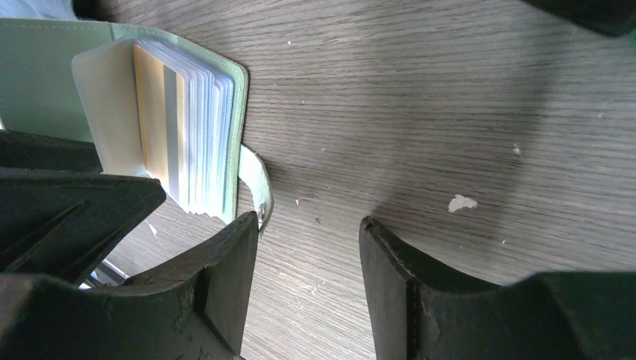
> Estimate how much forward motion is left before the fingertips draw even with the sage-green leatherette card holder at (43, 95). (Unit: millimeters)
65 mm
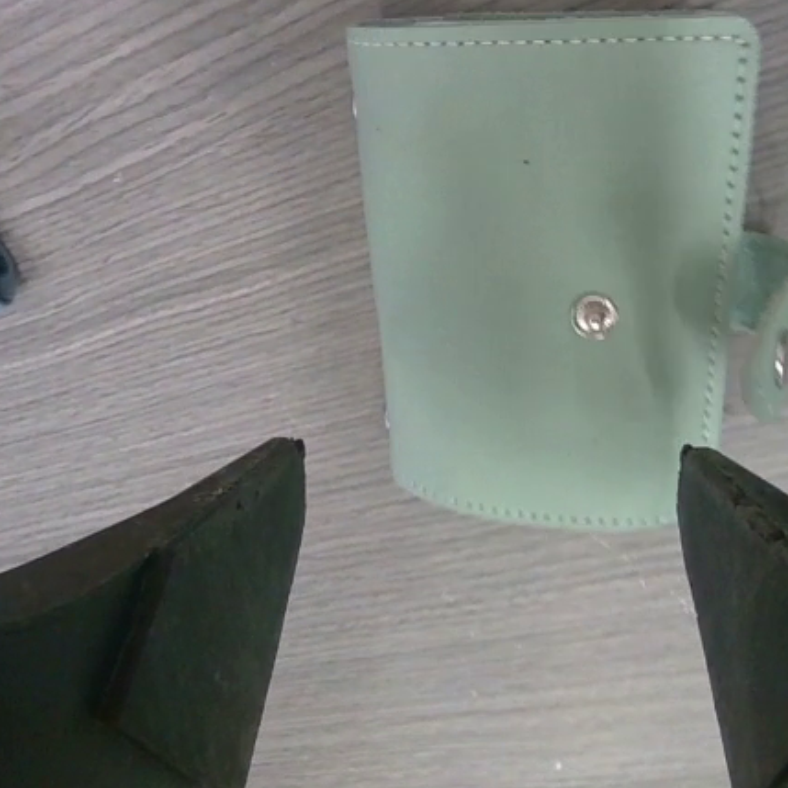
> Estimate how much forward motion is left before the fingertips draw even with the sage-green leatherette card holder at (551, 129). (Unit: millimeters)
38 mm
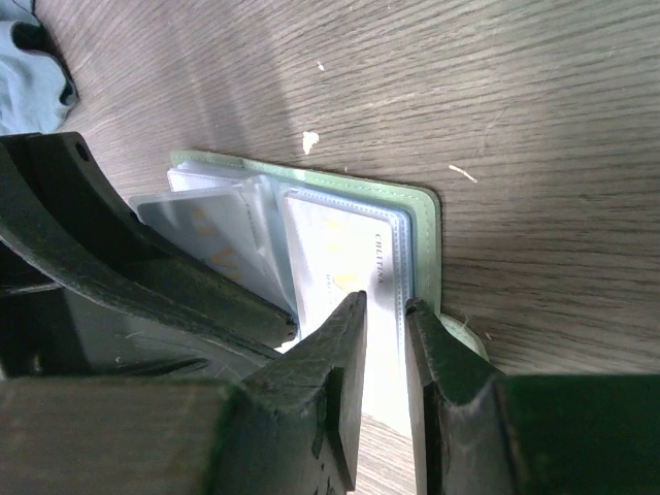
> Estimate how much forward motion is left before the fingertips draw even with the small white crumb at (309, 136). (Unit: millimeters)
53 mm
